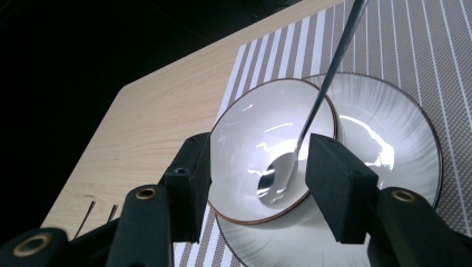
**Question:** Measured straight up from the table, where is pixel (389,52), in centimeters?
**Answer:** It's 0 centimetres up.

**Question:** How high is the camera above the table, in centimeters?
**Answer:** It's 20 centimetres up.

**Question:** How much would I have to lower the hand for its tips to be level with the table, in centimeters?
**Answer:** The tips are 12 centimetres up.

